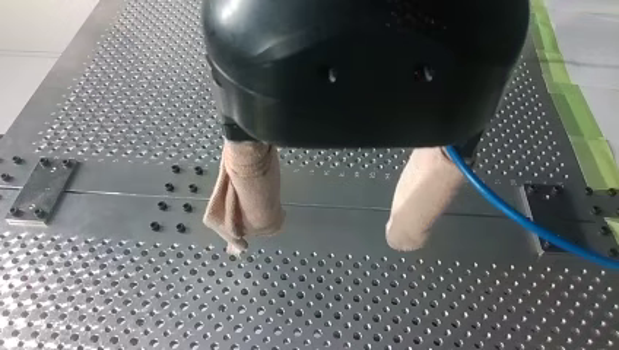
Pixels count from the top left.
Could you tell me how far apart the spot at <190, 66> and the spot at <34, 148> really are?
1: 14 cm
2: 7 cm
3: 26 cm

3

The spot at <142, 105> is how far from the camera?
1: 110 cm
2: 182 cm
3: 66 cm
4: 40 cm

3

How far is the spot at <189, 130> from me, looking through this camera?
1: 89 cm
2: 63 cm
3: 45 cm

2

Straight-line distance, the spot at <412, 306> to the spot at <513, 330>?
1: 5 cm
2: 10 cm
3: 3 cm

2

